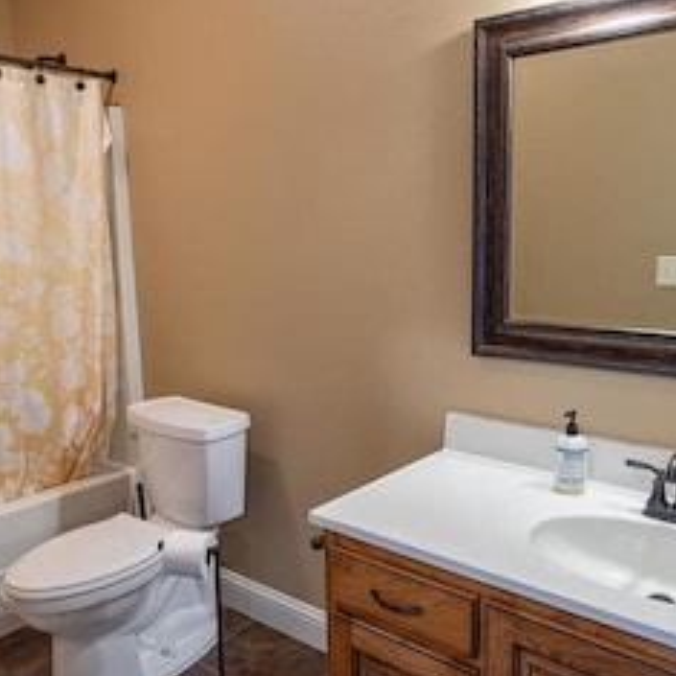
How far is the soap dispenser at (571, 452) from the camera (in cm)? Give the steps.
Edge pixels: (574, 410), (570, 495)
Real span ≈ 18.7 cm
Span in pixels = √((574 − 570)² + (495 − 410)²) = 85 px
Focal length ≈ 720 px
Distance = focal length × real span ÷ span in pixels = 720 × 18.7 ÷ 85 = 158.4 cm
